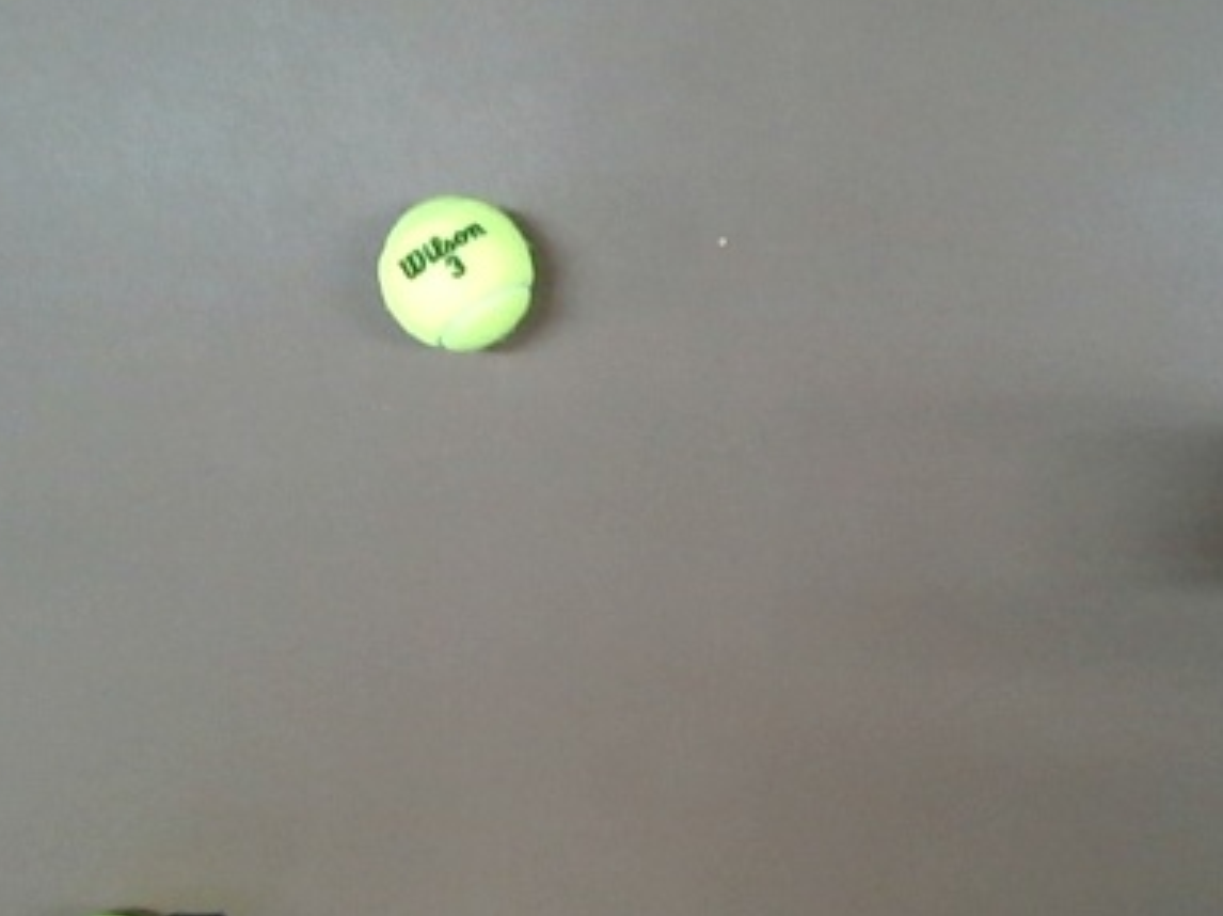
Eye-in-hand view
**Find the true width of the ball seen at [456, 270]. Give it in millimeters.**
68mm.

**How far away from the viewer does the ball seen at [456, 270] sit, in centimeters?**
54.1cm.

